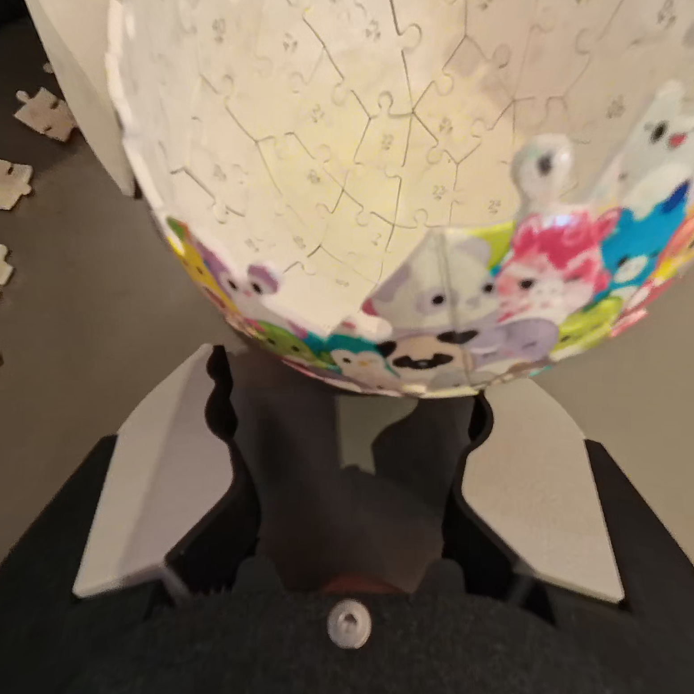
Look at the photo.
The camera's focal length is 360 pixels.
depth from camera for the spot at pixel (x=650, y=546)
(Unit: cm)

about 5.9 cm

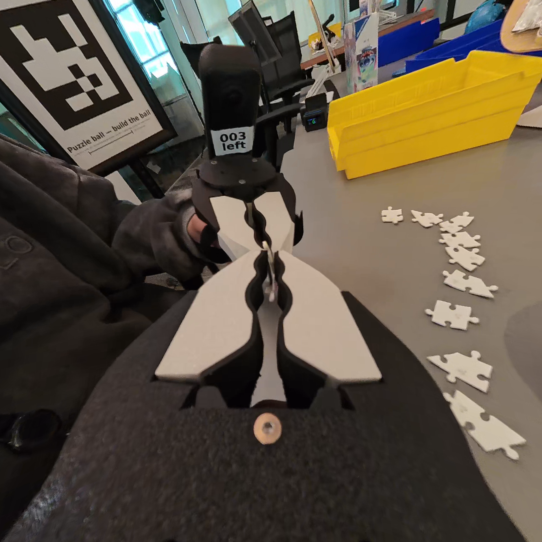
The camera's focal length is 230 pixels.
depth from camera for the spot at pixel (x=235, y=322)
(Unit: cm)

about 7.9 cm

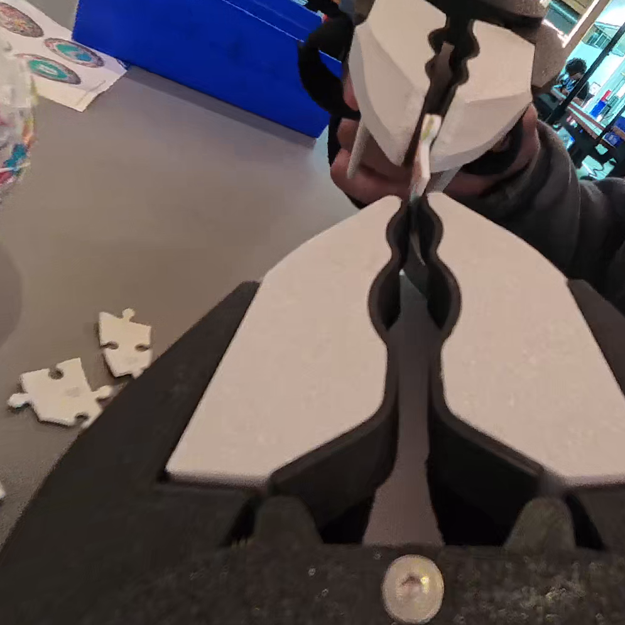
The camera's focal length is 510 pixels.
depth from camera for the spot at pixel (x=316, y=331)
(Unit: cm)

about 8.7 cm

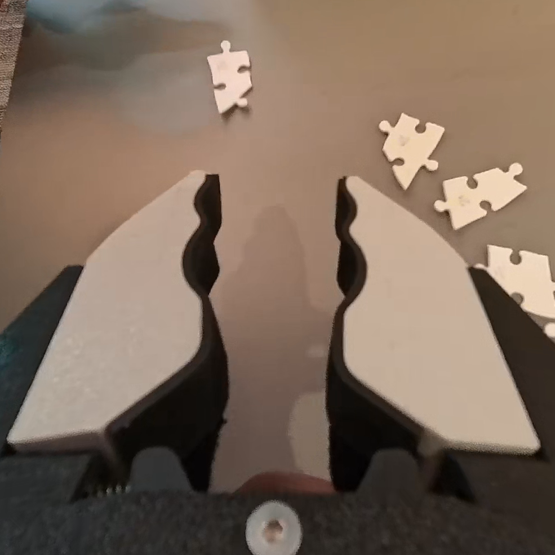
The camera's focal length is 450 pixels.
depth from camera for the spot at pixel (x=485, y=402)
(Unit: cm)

about 7.0 cm

